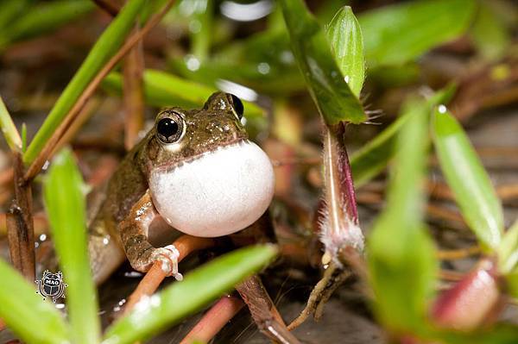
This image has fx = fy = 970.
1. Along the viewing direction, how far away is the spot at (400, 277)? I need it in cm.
10.7 centimetres
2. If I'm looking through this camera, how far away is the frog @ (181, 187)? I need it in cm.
14.9 centimetres
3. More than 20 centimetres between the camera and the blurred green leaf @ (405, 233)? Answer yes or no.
no
